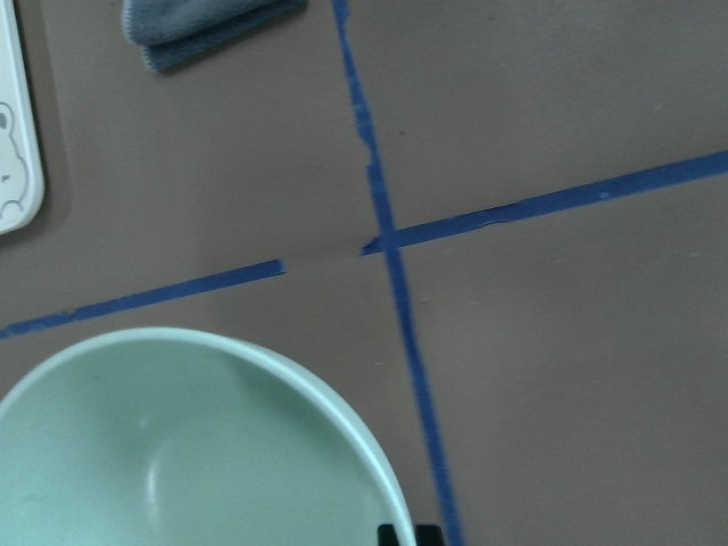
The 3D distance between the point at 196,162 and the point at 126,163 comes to 6.1 centimeters.
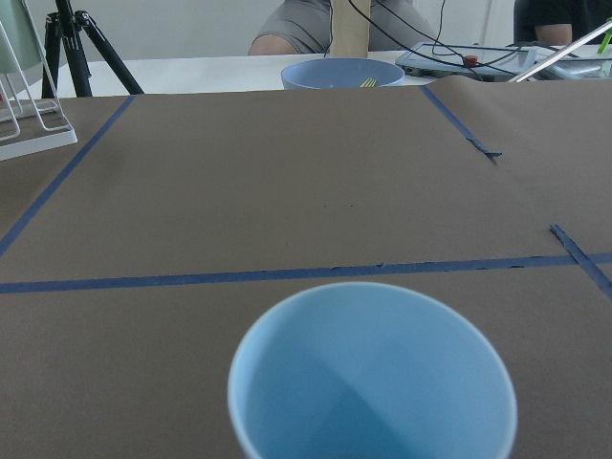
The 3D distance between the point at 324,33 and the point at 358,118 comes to 97.4 centimeters.
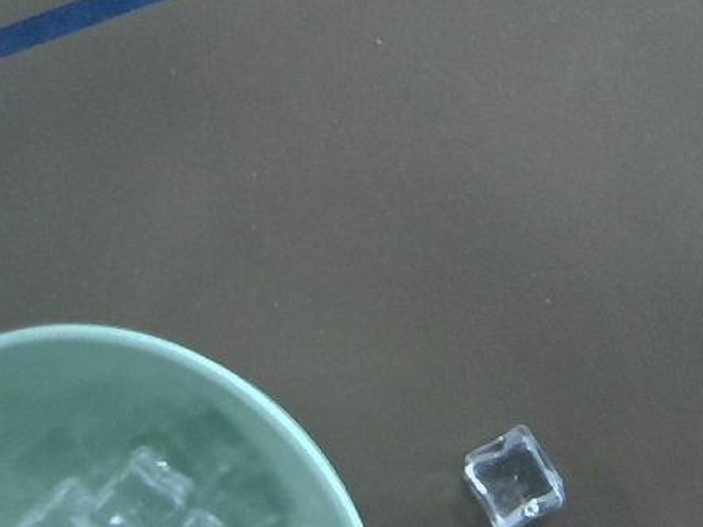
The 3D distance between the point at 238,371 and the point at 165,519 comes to 4.4 centimeters.
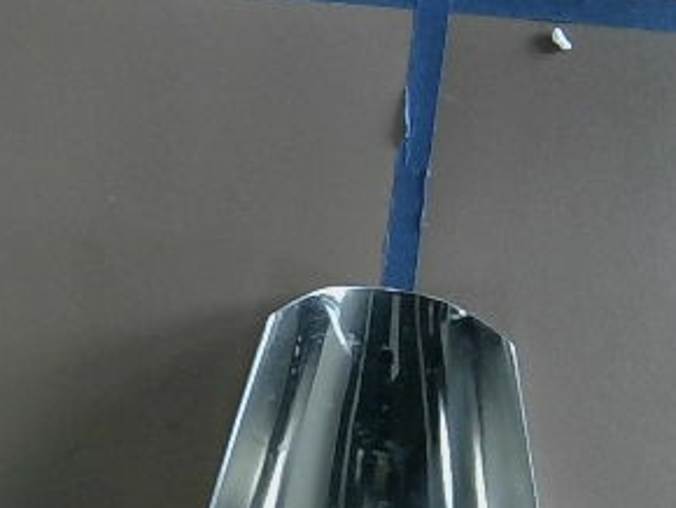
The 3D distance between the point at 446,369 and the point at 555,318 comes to 4.1 centimeters.
